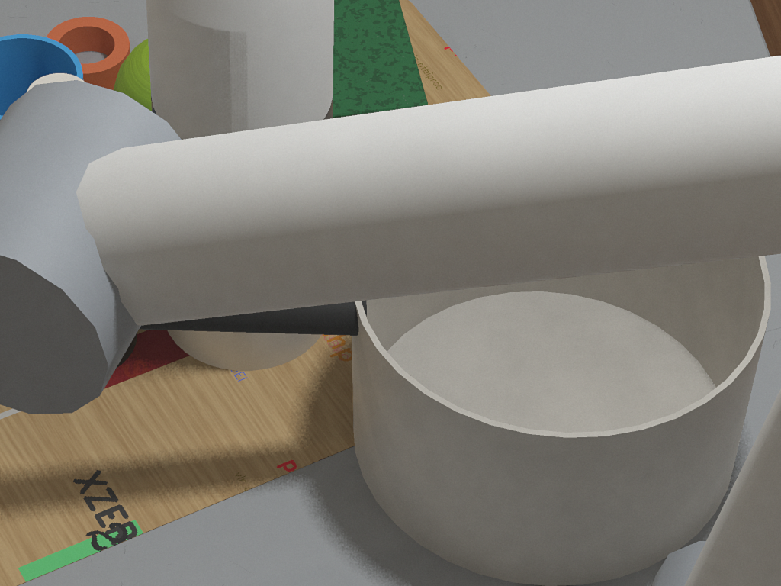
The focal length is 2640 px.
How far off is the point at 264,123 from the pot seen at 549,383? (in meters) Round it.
about 0.2 m

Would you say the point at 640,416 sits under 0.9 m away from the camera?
nope

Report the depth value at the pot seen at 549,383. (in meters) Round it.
about 1.4 m

